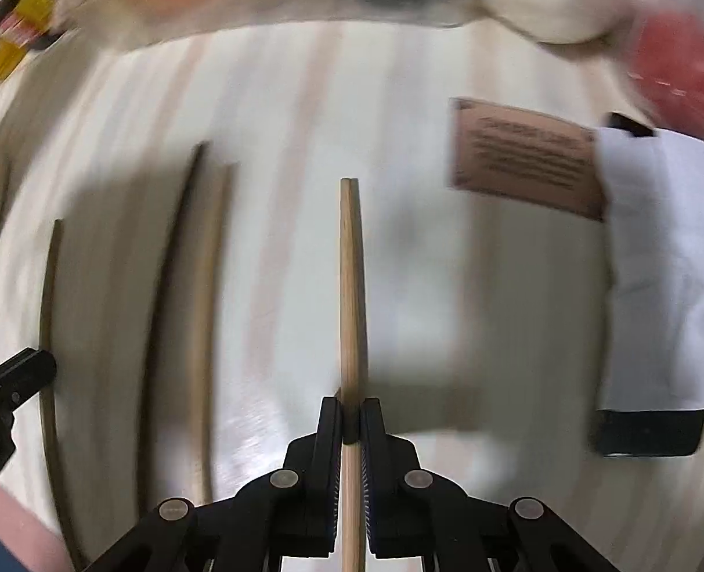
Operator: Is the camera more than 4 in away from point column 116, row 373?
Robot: yes
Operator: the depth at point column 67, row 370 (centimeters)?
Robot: That's 15.8 cm.
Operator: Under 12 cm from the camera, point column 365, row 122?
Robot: no
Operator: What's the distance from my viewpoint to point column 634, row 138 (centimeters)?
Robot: About 13.1 cm from the camera.
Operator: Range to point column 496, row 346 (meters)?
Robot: It's 0.139 m away.
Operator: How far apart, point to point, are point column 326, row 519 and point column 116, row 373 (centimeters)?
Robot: Roughly 14.7 cm.
